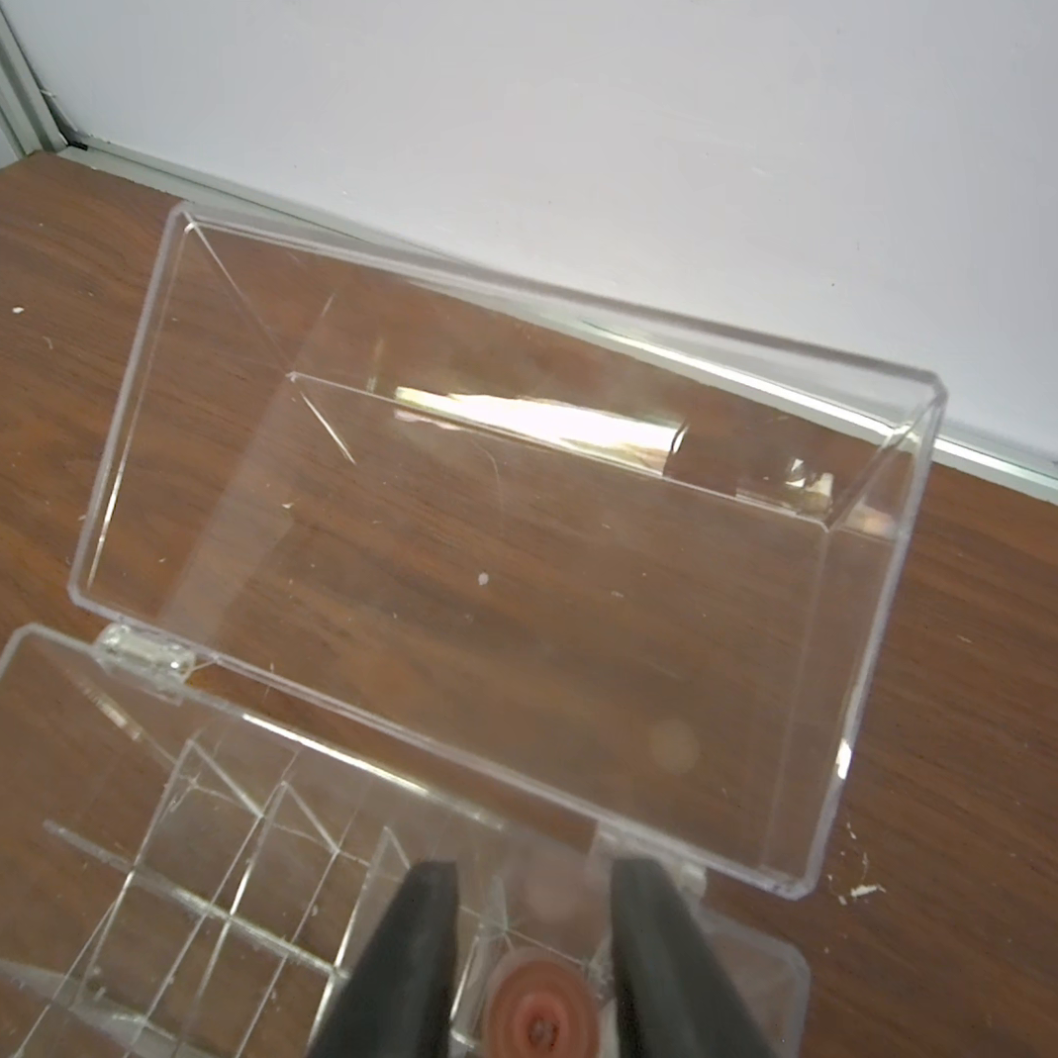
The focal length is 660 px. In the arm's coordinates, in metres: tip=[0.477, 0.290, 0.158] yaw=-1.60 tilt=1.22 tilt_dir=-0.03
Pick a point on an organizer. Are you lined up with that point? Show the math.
Organizer: pixel (495, 535)
Where the gripper would land, going straight down: (499, 1037)
Offset right in the image ≈ -0.004 m
Offset up in the image ≈ 0.176 m
Image right, in the arm's axes = (cos(yaw), sin(yaw)) = (cos(-1.60), sin(-1.60)) = (-0.029, -1.000)
Image up, in the arm's axes = (-sin(yaw), cos(yaw)) = (1.000, -0.029)
Move = offset right * image right + offset up * image up = -0.004 * (-0.029, -1.000) + 0.176 * (1.000, -0.029) = (0.176, -0.001) m
Goal = tip + move = (0.477, 0.290) + (0.176, -0.001) = (0.653, 0.289) m
Distance to move = sqrt(0.176^2 + (-0.001)^2) = 0.176 m
Lined up (within 0.02 m)? 0.176 >= 0.02, so no
